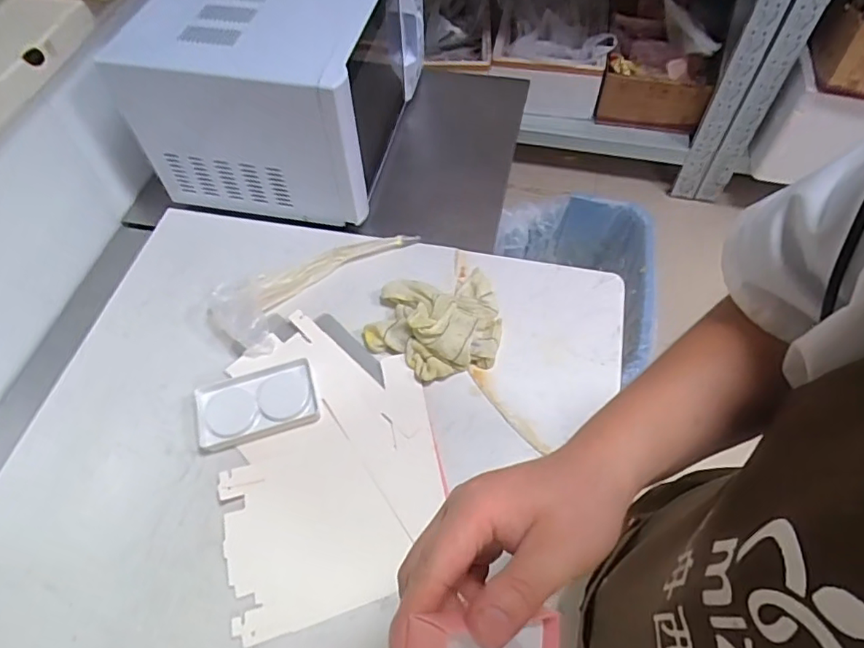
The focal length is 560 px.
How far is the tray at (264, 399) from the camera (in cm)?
69.4
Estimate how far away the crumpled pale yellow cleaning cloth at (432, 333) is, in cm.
74.0
